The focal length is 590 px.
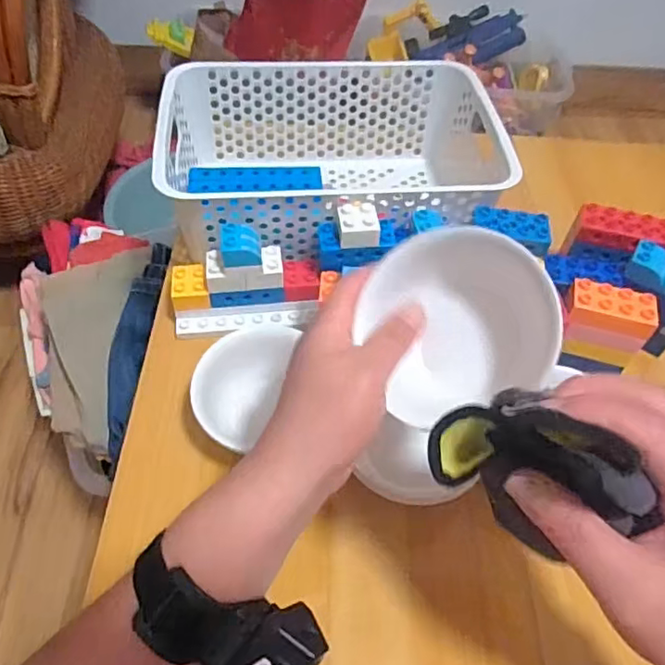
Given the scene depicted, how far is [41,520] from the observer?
2.965 feet

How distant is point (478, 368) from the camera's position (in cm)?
33.9

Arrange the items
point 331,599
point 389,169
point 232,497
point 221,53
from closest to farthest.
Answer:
point 232,497 < point 331,599 < point 389,169 < point 221,53

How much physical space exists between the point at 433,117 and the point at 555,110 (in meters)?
0.856

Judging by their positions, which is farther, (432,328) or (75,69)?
(75,69)

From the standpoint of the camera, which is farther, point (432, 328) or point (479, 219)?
point (479, 219)

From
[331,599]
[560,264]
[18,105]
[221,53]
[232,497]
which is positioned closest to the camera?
[232,497]

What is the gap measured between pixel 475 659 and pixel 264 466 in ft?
0.673

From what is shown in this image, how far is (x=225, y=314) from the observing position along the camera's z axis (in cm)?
51.3

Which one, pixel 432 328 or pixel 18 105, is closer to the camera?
pixel 432 328

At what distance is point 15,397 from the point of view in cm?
101.5

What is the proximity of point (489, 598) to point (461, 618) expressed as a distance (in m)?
0.023

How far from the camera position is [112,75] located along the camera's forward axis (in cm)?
119.5

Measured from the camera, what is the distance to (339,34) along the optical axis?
3.873 feet

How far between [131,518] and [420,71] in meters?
0.502

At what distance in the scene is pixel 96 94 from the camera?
1117 millimetres

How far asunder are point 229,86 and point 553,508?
0.512 meters

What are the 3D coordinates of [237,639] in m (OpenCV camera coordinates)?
(-0.047, 0.153, 0.295)

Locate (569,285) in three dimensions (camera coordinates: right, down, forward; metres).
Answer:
(0.193, -0.038, 0.480)

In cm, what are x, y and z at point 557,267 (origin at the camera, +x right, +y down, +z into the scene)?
(18.7, -5.5, 48.9)

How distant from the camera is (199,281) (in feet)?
1.645

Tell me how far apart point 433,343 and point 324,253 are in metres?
0.165

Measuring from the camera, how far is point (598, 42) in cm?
157.9
